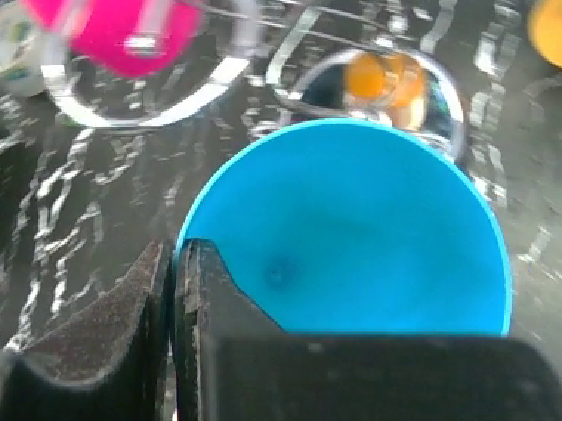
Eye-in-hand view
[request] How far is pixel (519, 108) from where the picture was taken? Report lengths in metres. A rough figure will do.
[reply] 0.43 metres
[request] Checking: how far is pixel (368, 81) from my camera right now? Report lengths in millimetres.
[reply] 445 millimetres
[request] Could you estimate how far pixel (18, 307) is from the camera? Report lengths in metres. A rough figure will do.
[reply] 0.55 metres
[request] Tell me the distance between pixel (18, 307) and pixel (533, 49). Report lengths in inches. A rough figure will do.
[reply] 20 inches
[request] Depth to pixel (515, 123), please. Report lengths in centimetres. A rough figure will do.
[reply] 43 centimetres
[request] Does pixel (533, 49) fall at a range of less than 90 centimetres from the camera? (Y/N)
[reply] Y
